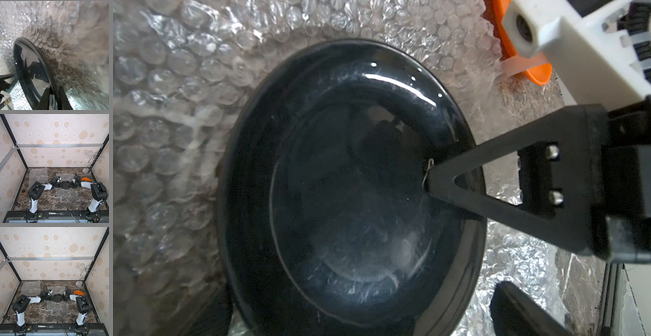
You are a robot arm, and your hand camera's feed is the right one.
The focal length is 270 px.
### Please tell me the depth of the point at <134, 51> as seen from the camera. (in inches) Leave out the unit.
3.4

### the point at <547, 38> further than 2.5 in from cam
yes

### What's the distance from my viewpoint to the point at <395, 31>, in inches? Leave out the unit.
7.4

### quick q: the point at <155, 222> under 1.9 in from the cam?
no

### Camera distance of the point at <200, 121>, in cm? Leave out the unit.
10.1

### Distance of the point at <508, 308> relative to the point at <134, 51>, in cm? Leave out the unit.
14.9

